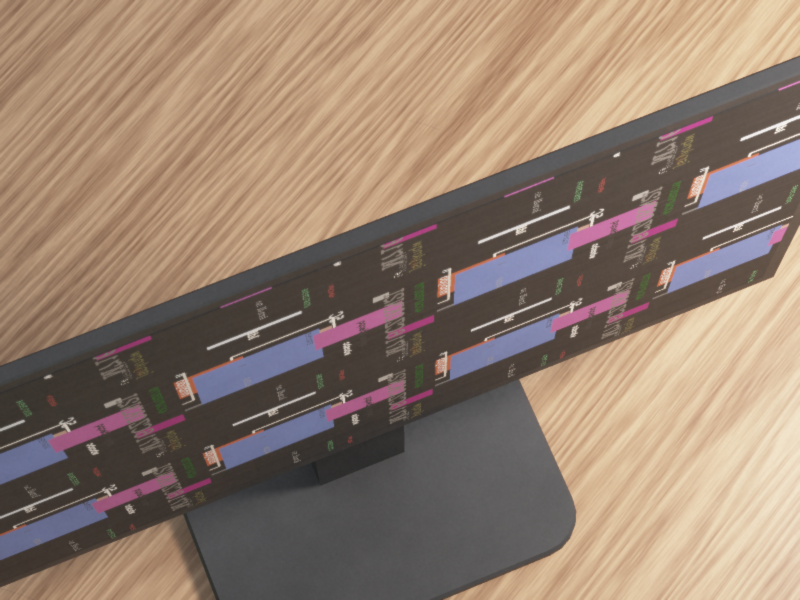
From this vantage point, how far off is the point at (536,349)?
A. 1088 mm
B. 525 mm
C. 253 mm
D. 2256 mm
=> A
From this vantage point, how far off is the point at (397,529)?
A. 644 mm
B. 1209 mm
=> B
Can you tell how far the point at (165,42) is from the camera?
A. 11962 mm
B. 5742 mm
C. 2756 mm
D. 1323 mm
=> D
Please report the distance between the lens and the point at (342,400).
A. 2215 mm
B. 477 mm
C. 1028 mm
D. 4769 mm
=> C
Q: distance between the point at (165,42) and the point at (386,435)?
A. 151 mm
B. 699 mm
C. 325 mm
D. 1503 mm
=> C
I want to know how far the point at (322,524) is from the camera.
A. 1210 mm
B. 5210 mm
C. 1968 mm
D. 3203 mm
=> A
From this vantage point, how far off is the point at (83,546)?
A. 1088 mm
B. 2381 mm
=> A
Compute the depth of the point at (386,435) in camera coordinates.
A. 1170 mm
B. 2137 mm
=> A
